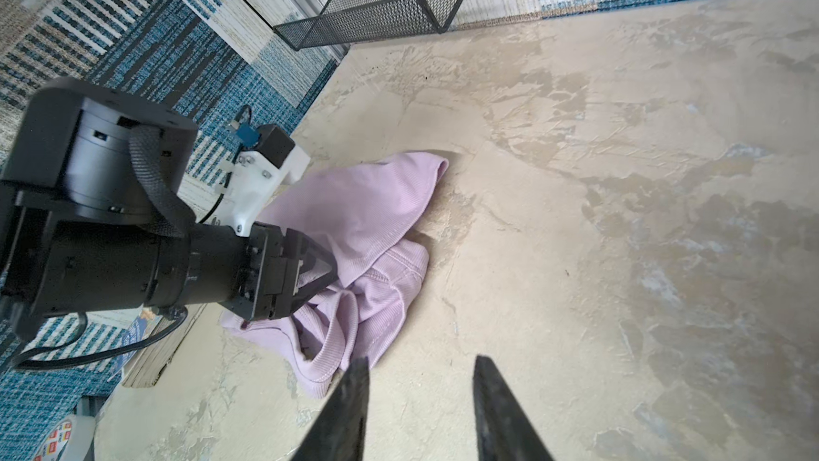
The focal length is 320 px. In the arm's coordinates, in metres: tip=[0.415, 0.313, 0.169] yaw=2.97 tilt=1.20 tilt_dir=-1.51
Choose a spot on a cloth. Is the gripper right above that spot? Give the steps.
Cloth: at (354, 207)
Where the gripper would land: (541, 423)
Error right in the image ≈ -0.146 m
Error up in the image ≈ 0.186 m
Image right, in the arm's axes = (cos(yaw), sin(yaw)) = (cos(2.97), sin(2.97)) = (-0.985, 0.171)
Image up, in the arm's axes = (-sin(yaw), cos(yaw)) = (-0.171, -0.985)
Move = error right × image right + error up × image up = -0.146 × (-0.985, 0.171) + 0.186 × (-0.171, -0.985) = (0.112, -0.208) m
Goal = tip + move = (0.415, 0.313) + (0.112, -0.208) = (0.527, 0.105) m
Distance to move = √(0.112² + (-0.208)²) = 0.236 m
Lined up (within 0.02 m)? 0.236 ≥ 0.02, so no
